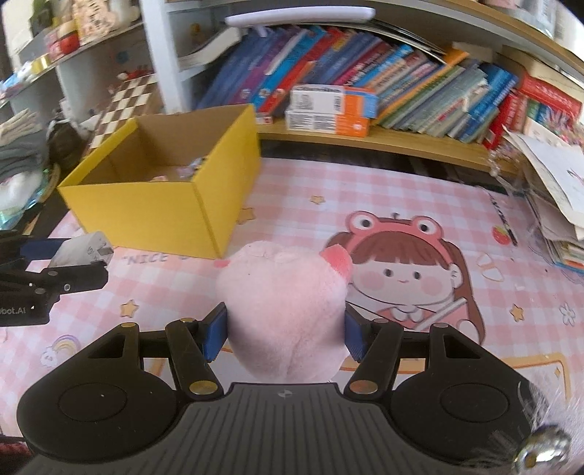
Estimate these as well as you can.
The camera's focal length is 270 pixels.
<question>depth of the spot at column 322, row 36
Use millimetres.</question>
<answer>369 mm.</answer>
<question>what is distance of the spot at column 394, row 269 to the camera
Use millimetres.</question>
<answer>306 mm.</answer>
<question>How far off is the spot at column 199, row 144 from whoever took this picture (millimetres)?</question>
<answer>442 mm.</answer>
